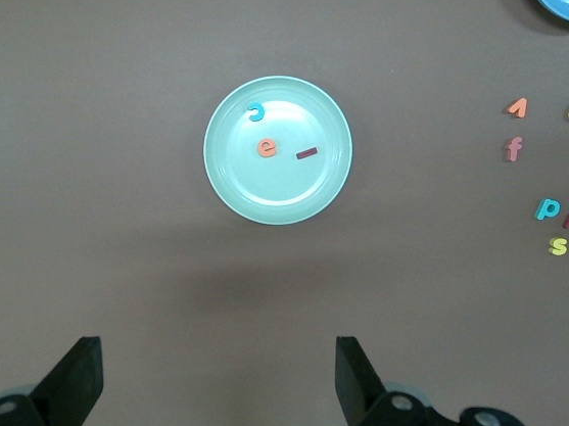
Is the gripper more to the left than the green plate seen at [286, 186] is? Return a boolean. True
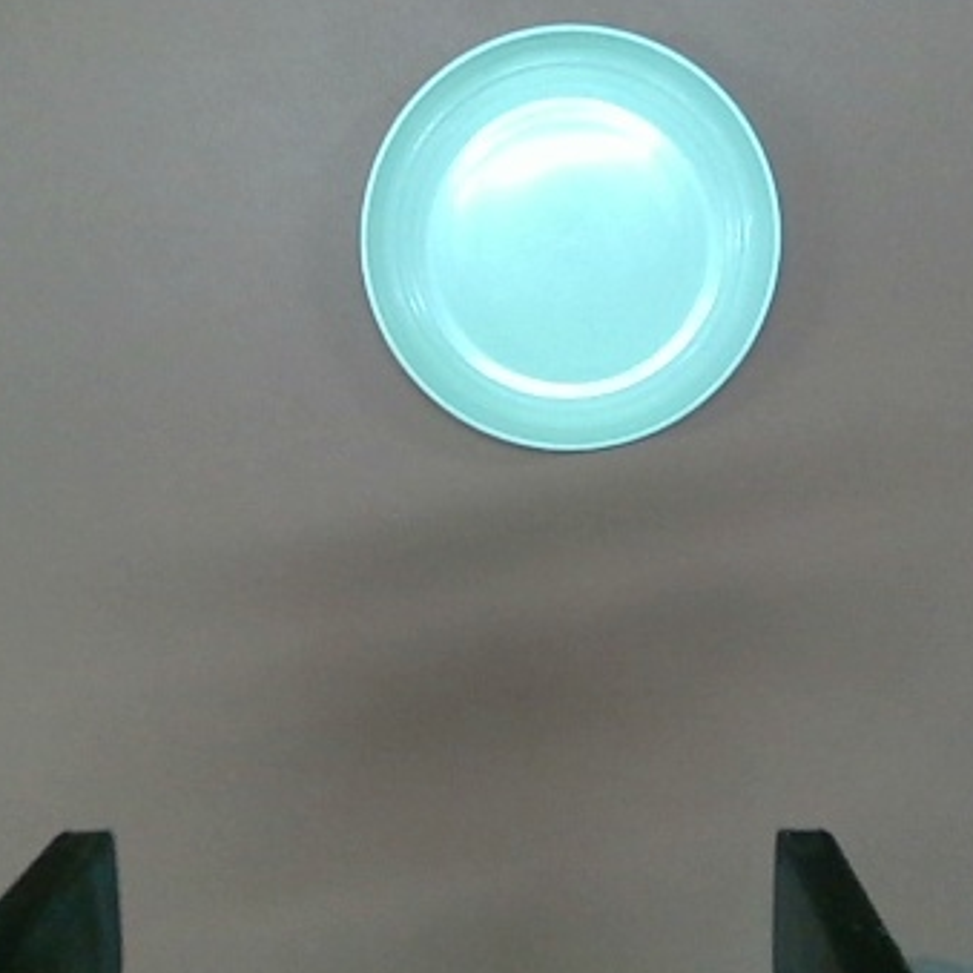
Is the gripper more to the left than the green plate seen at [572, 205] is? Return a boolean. True
